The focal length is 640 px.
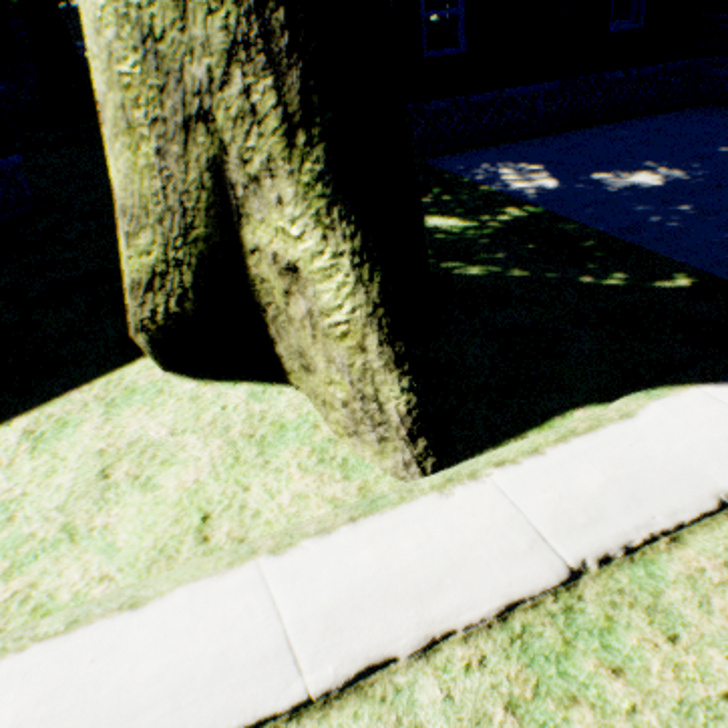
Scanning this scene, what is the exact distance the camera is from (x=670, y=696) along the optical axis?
10.1ft

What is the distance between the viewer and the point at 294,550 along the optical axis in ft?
14.5

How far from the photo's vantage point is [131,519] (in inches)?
202

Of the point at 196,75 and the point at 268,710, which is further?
the point at 196,75

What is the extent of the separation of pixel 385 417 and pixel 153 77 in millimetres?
3489

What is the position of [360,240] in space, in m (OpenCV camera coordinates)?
(0.00, -0.98, 5.34)

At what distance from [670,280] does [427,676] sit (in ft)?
20.1

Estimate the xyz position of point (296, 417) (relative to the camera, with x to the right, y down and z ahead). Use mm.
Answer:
(-606, 524, 6089)

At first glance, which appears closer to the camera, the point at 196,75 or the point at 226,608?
the point at 226,608

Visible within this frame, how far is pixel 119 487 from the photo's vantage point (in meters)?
5.51

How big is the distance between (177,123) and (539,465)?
4196 millimetres

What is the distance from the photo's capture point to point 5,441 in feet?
21.0

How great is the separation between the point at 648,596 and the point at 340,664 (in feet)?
6.11

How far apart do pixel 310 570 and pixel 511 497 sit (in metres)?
1.52

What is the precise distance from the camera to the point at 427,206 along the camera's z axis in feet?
38.0

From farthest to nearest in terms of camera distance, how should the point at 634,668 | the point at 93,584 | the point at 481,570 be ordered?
1. the point at 93,584
2. the point at 481,570
3. the point at 634,668

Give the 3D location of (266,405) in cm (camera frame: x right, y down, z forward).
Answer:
(-92, 43, 635)

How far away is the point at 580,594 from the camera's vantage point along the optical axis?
3721 millimetres

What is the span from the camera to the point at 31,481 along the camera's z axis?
5.76m

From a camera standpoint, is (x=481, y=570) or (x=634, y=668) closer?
(x=634, y=668)

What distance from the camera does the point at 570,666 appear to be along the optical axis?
3.32 metres

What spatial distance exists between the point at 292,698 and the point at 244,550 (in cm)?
125

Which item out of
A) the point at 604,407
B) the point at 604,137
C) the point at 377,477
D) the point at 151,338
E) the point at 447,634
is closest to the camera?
the point at 447,634
